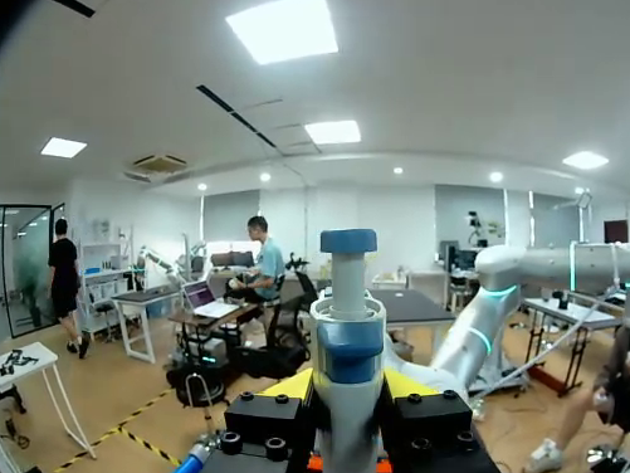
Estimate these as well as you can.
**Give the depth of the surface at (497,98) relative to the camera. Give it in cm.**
179.6

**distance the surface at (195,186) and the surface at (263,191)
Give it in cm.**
152.5

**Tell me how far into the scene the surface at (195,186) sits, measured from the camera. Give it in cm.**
505.8

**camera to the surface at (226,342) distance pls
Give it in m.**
2.470

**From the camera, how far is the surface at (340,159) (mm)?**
3826

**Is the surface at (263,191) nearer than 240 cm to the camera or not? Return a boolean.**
False

